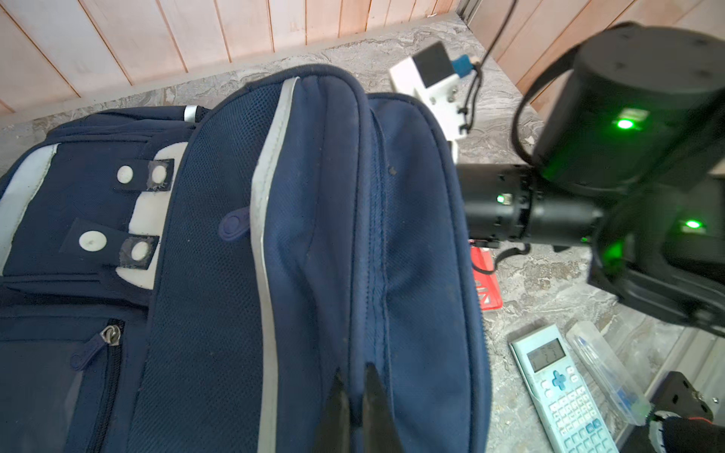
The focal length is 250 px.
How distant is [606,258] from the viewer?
0.160 meters

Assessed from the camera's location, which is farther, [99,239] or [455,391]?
[99,239]

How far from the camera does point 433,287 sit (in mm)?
94

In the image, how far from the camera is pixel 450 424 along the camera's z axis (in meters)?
0.086

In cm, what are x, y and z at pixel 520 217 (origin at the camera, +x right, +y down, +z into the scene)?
(11.7, -1.0, 17.9)

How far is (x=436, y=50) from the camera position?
18.9 cm

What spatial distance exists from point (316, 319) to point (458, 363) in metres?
0.053

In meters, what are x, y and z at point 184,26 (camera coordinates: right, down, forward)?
(-0.243, -0.274, 0.360)

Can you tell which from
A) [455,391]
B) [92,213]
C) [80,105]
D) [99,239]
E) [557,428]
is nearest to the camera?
[455,391]

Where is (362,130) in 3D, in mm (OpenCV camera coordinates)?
(3, -38, 100)

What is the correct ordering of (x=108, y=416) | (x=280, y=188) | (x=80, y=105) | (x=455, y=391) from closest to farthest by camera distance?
(x=455, y=391), (x=280, y=188), (x=108, y=416), (x=80, y=105)

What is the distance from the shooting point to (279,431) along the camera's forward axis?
0.320 ft

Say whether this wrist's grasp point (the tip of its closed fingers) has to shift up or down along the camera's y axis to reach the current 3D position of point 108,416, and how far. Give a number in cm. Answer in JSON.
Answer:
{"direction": "down", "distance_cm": 8.5}

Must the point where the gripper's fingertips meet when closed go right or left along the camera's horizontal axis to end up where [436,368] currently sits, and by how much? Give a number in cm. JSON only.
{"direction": "right", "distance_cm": 3.0}

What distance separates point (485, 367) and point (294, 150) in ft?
0.379

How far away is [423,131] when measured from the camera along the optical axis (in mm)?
116

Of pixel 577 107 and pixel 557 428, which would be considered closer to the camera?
pixel 577 107

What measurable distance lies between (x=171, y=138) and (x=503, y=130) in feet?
1.758

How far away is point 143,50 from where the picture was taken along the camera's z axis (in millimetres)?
355

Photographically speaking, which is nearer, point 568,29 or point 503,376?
point 503,376

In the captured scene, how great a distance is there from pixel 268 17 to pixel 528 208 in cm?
46.7

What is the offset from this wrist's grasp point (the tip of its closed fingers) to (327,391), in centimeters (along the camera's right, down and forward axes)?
(-0.9, -0.1, -0.9)

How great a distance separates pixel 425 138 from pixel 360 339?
0.085 m

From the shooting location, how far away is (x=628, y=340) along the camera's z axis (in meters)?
0.395

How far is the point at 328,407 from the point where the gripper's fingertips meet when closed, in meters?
0.023

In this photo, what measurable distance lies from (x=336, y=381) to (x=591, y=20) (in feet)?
2.355

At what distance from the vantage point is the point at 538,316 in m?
0.374
